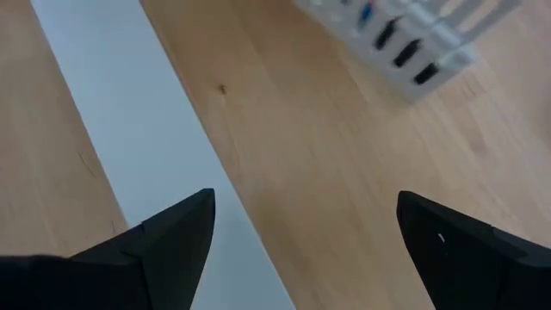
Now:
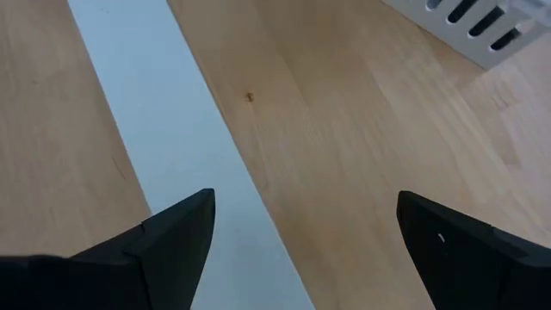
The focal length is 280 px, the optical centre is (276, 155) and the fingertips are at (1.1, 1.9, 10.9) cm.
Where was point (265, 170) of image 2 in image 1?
[239, 164]
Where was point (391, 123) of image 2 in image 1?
[367, 119]
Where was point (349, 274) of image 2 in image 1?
[328, 270]
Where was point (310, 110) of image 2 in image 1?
[285, 105]
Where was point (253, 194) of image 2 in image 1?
[227, 187]
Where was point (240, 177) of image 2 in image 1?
[213, 171]
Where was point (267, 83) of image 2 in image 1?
[240, 76]
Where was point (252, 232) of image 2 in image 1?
[227, 227]
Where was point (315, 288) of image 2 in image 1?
[295, 287]
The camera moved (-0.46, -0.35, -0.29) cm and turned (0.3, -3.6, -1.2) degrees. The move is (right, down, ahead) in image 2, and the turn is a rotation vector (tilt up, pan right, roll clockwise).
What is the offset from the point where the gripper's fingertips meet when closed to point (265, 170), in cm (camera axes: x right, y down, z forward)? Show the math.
Match in image 1: (239, 164)
Lens distortion: small
Corrected for the turn = (239, 164) rotated by (-0.3, 3.6, 1.2) degrees = (257, 165)
Disparity in x = 257 - 265 = -8 px, too small to triangulate
Estimated depth ≈ 16.5 cm
Right of the camera = (x - centre x) * depth / focal length = (265 - 276) * 16.5 / 280 = -0.6 cm
Down from the camera = (y - centre y) * depth / focal length = (170 - 155) * 16.5 / 280 = 0.9 cm
Offset = (right, down, depth) - fingertips = (-0.6, 0.9, 16.5) - (1.1, 1.9, 10.9) = (-1.7, -1.0, 5.6) cm
Would closing now pinch that exact spot? no
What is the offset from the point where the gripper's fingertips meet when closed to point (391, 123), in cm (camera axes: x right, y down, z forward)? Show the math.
Match in image 1: (367, 119)
Lens distortion: small
Corrected for the turn = (367, 119) rotated by (-0.3, 3.6, 1.2) degrees = (388, 122)
Disparity in x = 388 - 391 = -3 px, too small to triangulate
Estimated depth ≈ 17.7 cm
Right of the camera = (x - centre x) * depth / focal length = (391 - 276) * 17.7 / 280 = 7.3 cm
Down from the camera = (y - centre y) * depth / focal length = (123 - 155) * 17.7 / 280 = -2.0 cm
Offset = (right, down, depth) - fingertips = (7.3, -2.0, 17.7) - (1.1, 1.9, 10.9) = (6.2, -3.9, 6.8) cm
Would closing now pinch that exact spot? no
